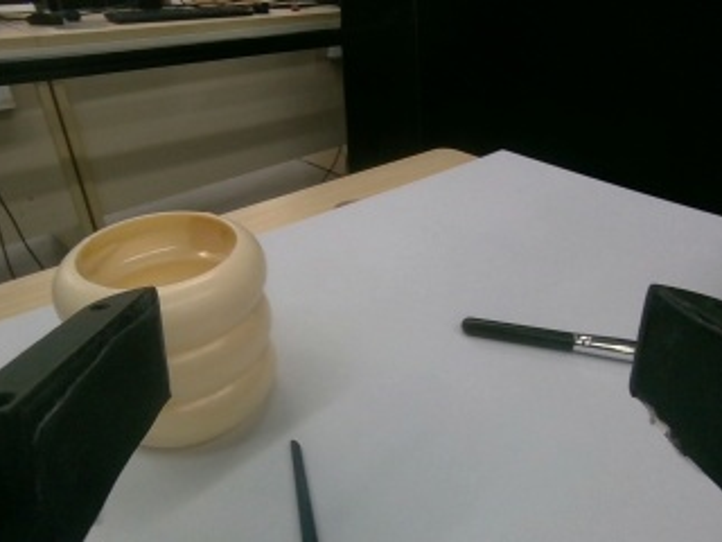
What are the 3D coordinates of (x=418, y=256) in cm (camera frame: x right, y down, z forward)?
(5.0, -1.3, 43.4)

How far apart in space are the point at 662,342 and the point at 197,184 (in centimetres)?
167.2

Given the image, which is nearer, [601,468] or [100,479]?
[100,479]

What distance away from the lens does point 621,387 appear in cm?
30.3

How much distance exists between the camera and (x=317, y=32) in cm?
124.4

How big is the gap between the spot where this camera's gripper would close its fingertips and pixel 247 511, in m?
0.17

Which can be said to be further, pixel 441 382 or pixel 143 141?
pixel 143 141

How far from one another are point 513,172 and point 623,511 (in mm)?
445

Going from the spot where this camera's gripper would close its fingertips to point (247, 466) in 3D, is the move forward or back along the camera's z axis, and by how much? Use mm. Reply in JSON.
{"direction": "forward", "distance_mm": 137}

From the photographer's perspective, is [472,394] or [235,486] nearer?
[235,486]

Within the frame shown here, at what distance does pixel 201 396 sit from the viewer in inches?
9.61

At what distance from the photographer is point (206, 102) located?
1528mm

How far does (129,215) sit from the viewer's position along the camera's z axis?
148.6 centimetres

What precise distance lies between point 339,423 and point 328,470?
31 mm

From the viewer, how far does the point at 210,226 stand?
27.5 cm

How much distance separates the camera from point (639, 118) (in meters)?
1.01

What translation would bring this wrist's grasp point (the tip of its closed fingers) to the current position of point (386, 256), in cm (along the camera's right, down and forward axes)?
(1.6, -2.0, 31.9)

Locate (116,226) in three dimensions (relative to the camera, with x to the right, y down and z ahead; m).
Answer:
(-0.133, -0.024, 0.261)

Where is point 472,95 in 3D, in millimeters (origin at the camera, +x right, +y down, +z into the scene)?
(312, -490, 1372)

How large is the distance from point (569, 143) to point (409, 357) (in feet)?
3.38

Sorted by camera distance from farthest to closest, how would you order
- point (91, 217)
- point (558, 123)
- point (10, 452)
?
1. point (91, 217)
2. point (558, 123)
3. point (10, 452)

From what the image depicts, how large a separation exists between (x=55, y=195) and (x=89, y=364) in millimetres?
1479

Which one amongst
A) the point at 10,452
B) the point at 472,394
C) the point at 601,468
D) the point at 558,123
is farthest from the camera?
the point at 558,123

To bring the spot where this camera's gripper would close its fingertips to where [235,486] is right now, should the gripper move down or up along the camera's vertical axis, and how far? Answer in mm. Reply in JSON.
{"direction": "down", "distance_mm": 100}

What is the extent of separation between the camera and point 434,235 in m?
0.47

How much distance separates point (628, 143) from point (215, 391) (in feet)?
3.55

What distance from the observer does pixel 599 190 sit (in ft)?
1.84
